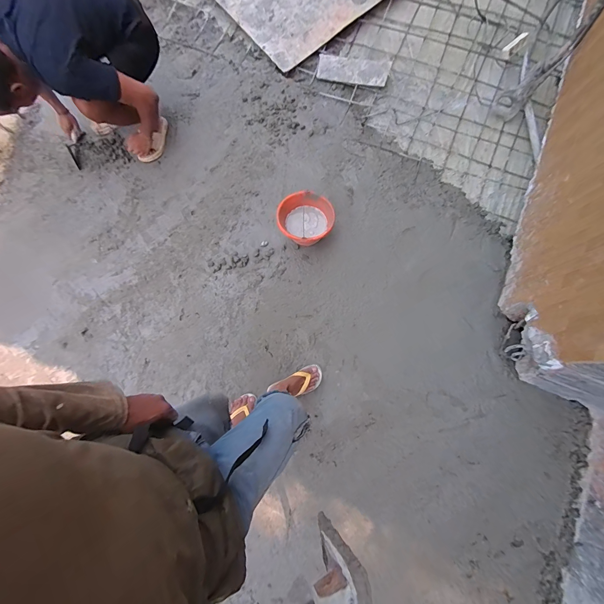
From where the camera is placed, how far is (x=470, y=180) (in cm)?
166.4

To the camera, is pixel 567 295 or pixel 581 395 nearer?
pixel 567 295

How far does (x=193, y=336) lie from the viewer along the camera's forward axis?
1.421 meters

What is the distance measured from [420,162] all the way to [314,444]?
5.200 feet

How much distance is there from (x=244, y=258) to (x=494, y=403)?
1325 millimetres

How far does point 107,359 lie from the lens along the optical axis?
142.8cm

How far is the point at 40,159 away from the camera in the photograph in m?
1.746

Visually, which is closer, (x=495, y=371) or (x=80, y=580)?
(x=80, y=580)

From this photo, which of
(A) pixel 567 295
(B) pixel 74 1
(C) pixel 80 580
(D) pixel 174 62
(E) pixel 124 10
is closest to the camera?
(C) pixel 80 580

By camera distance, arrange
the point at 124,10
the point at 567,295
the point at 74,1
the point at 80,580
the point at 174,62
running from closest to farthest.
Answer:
the point at 80,580
the point at 567,295
the point at 74,1
the point at 124,10
the point at 174,62

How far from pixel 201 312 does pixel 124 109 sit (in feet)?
3.059

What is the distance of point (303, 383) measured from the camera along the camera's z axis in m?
1.265

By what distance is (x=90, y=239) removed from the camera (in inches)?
62.90

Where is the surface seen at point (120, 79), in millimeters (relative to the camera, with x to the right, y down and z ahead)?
(-718, -881, 1184)

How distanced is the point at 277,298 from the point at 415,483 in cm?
101.1

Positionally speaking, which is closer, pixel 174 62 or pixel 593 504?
pixel 593 504

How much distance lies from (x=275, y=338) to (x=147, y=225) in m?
0.906

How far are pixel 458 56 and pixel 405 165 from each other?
0.870 metres

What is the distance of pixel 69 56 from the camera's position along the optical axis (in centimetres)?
109.1

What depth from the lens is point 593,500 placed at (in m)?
1.211

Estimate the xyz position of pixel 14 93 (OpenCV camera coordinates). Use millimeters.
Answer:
(-1067, -776, 1110)

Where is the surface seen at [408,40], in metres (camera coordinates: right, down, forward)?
(0.677, -1.668, 1.905)

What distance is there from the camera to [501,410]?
131.5 cm
